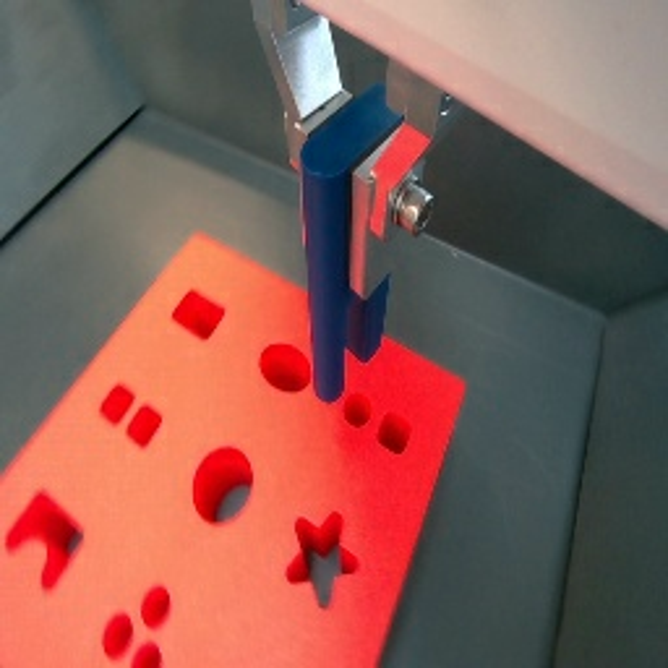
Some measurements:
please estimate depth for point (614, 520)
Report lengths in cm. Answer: 24.3 cm from the camera.
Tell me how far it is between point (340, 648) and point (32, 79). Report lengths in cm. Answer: Roughly 50.5 cm in a straight line.
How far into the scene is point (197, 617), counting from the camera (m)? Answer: 0.207 m from the camera.
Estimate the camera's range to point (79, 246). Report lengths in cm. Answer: Point (79, 246) sits about 40.2 cm away.
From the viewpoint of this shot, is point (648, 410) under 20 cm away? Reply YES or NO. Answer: NO
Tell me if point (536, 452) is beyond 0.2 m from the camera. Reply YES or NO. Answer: YES
